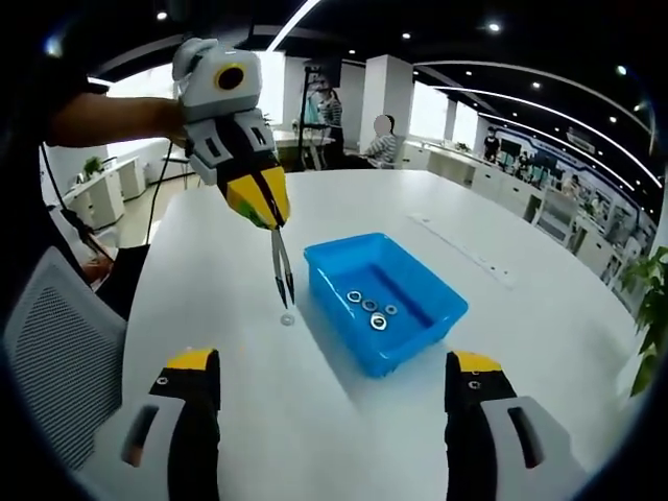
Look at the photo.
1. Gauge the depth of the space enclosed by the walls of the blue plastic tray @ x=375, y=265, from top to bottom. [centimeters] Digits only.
5.0
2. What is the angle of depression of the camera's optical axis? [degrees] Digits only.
33
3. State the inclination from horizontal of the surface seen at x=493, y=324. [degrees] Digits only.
0
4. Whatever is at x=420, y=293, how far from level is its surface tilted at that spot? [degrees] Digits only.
81
